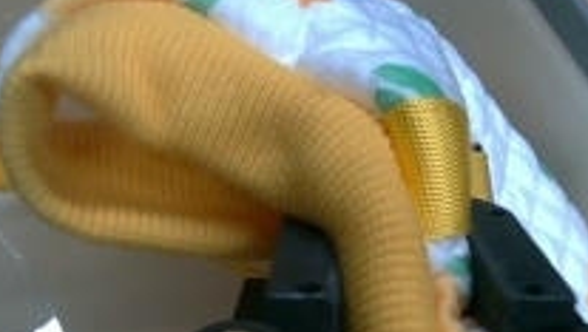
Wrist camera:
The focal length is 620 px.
Q1. How far back from the lens is point 330,202?
A1. around 84 mm

Q2. Which is farther away in this picture, point 115,268 or the cloth at 200,140? If it isn't there, say can't see it.
A2. point 115,268

